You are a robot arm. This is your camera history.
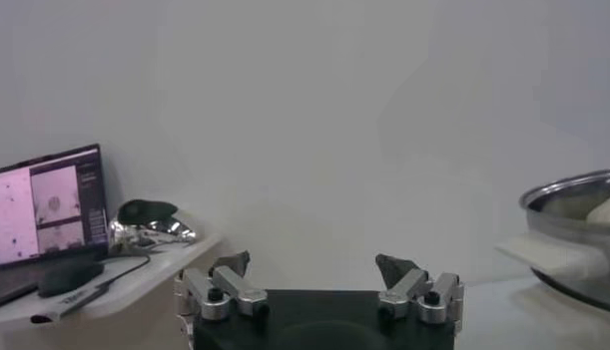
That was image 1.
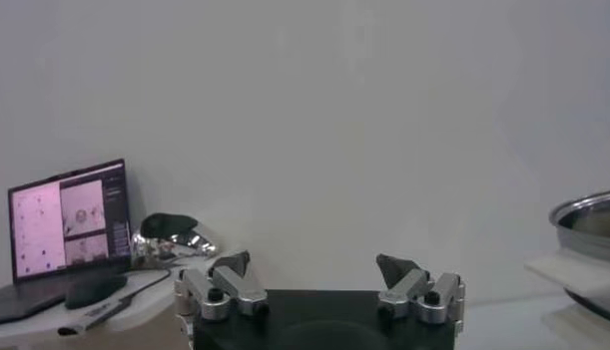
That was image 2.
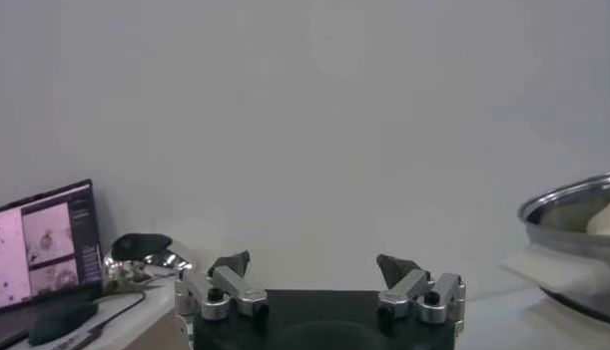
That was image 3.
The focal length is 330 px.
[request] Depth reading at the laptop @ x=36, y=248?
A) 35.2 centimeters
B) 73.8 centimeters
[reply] B) 73.8 centimeters
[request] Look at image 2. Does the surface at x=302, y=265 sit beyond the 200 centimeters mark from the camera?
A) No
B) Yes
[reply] A) No
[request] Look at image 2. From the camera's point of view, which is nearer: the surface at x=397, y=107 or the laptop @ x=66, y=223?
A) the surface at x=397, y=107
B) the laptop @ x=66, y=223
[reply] A) the surface at x=397, y=107
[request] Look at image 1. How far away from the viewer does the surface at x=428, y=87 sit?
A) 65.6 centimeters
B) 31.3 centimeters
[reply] A) 65.6 centimeters
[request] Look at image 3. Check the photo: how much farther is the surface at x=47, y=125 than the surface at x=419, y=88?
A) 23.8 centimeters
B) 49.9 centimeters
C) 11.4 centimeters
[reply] C) 11.4 centimeters
